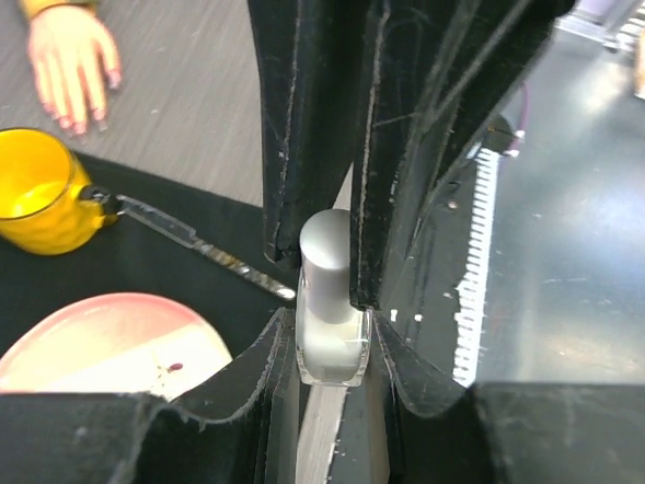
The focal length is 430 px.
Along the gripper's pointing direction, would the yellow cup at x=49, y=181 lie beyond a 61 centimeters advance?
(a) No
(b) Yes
a
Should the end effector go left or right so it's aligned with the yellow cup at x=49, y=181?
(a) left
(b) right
a
